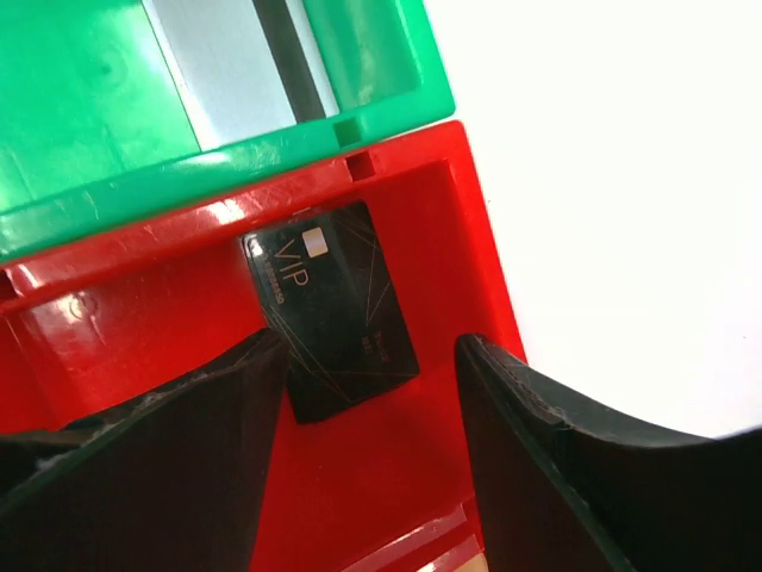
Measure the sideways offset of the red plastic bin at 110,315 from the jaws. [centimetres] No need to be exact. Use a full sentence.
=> Lining my fingers up with the red plastic bin at 110,315 takes a sideways move of 10 cm to the left.
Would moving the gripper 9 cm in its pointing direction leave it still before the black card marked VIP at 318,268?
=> Nope
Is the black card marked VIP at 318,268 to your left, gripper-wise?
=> Yep
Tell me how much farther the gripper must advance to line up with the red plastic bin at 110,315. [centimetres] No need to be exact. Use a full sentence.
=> Looking down the gripper's axis, the fingertips are behind the red plastic bin at 110,315 by 2 cm.
